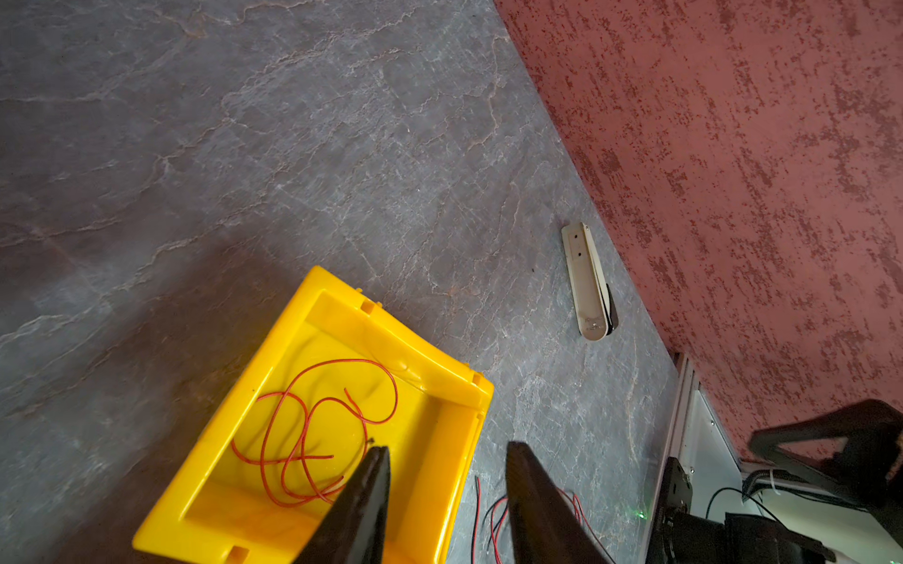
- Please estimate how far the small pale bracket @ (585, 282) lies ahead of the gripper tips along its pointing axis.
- 32.9 centimetres forward.
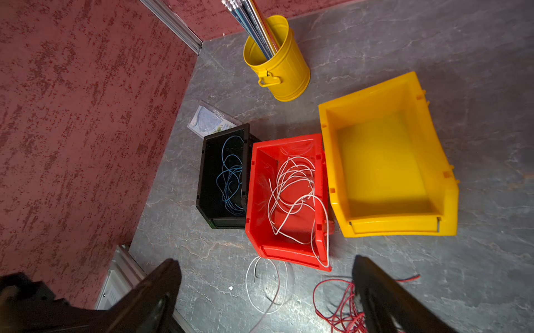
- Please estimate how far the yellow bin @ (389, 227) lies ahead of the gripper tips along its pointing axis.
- 11.6 centimetres forward.
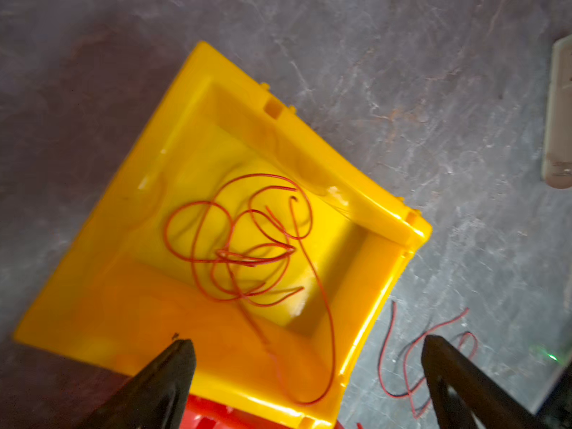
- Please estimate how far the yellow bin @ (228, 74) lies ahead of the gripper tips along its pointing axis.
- 4.6 centimetres forward.
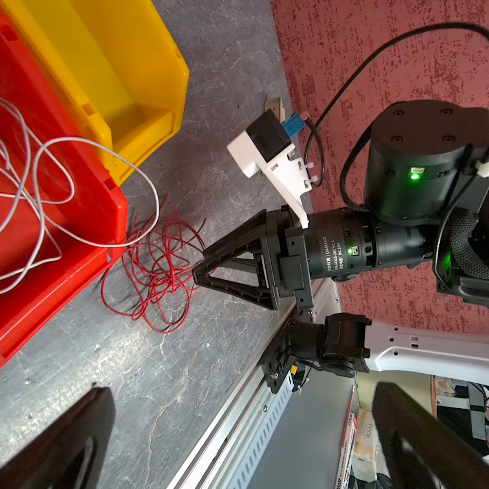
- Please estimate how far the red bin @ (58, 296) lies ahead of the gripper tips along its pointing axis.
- 9.8 centimetres forward.
